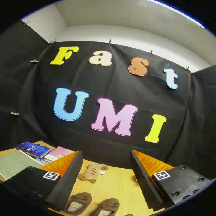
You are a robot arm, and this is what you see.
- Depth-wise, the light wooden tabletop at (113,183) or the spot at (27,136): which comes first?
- the light wooden tabletop at (113,183)
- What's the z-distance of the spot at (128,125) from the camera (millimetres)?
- 773 mm
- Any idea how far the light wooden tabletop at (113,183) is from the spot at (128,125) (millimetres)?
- 518 mm
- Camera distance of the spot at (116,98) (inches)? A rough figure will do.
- 32 in
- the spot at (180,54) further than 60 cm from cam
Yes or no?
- yes
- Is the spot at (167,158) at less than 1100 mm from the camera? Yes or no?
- yes
